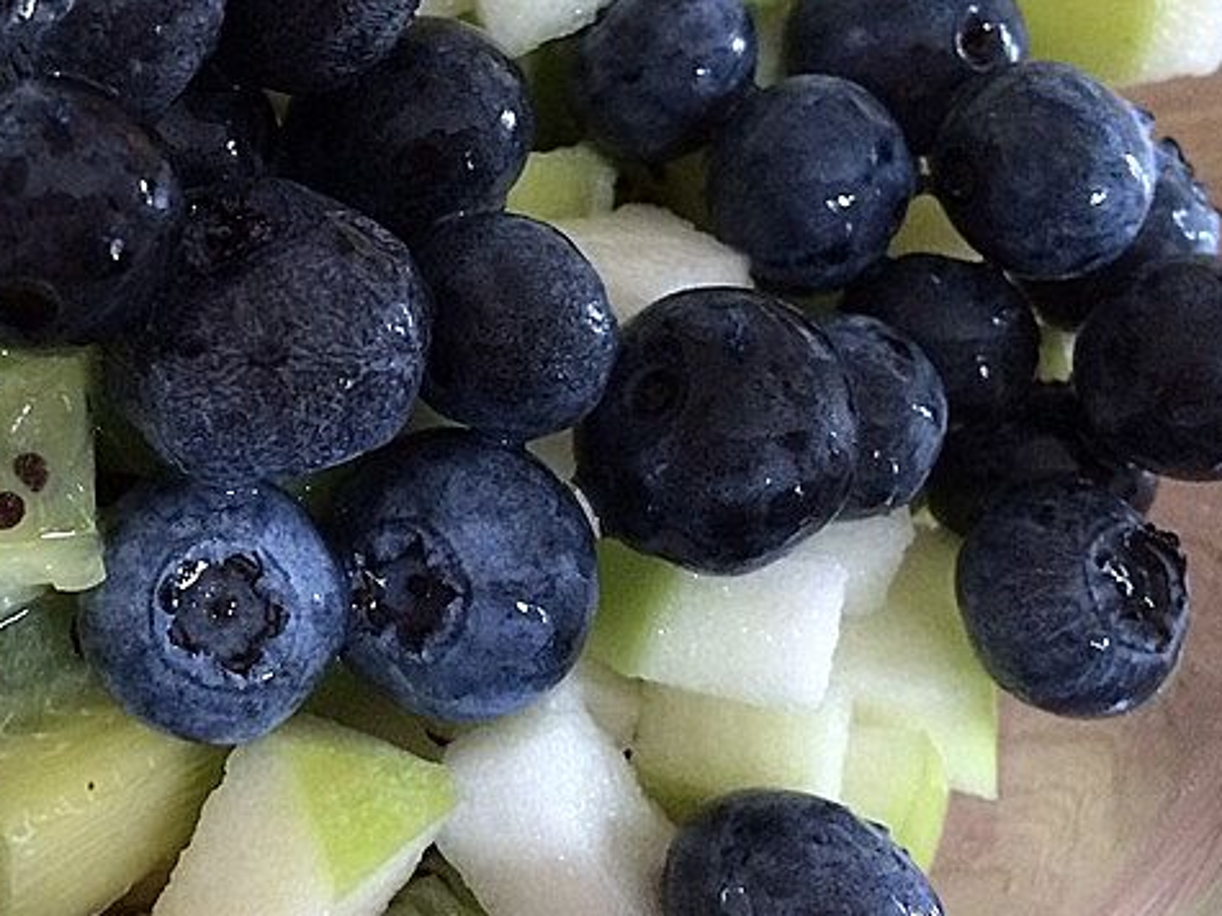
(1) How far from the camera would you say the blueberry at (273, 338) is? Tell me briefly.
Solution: Somewhere near 142 millimeters.
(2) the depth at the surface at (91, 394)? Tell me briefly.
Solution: About 149 millimeters from the camera.
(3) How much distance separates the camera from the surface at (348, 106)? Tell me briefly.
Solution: Estimated at 157 millimeters.
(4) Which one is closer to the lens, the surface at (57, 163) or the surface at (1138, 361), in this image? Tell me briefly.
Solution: the surface at (57, 163)
